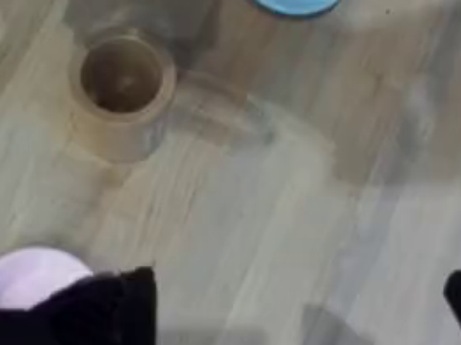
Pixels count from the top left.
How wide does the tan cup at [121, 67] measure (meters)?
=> 0.053
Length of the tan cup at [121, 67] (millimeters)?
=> 74
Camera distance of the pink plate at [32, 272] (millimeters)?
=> 362
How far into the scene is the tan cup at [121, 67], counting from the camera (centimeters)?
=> 36.3
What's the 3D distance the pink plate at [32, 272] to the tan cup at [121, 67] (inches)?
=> 5.0
